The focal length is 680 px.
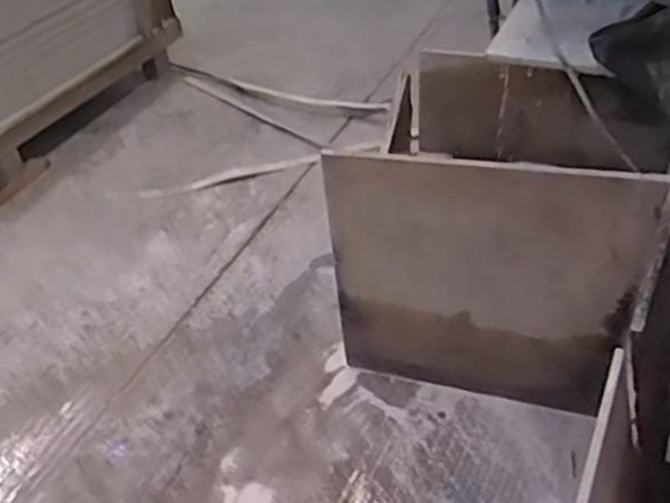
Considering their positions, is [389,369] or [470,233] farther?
[389,369]

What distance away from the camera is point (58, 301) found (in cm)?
180.5

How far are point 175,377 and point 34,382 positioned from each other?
14.06 inches

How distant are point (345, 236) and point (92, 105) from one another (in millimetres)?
1509

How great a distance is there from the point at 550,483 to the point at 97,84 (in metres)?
1.945

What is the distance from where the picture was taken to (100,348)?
1682 mm

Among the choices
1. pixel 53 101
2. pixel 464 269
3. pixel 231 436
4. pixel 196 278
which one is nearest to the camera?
pixel 464 269

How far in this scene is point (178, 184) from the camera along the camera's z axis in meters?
2.122

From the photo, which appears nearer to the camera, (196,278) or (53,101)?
(196,278)

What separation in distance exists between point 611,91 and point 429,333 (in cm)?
57.4

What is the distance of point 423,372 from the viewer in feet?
4.965

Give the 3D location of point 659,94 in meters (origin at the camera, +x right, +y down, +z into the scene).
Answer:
(0.502, -0.243, 1.079)

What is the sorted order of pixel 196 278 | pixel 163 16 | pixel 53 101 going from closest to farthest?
1. pixel 196 278
2. pixel 53 101
3. pixel 163 16

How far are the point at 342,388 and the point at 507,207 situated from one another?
0.606 m

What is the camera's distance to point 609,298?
1222 millimetres

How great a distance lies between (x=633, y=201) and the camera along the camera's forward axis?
1064mm

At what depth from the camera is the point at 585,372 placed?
1356 mm

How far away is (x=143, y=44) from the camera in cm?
246.7

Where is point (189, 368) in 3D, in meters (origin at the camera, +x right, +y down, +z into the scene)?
(-0.344, 0.277, 1.606)

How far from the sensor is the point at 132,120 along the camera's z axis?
2.464 metres

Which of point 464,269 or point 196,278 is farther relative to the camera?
point 196,278

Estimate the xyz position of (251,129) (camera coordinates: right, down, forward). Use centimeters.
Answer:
(-29.2, -42.6, 238.1)

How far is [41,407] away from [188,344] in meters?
0.365
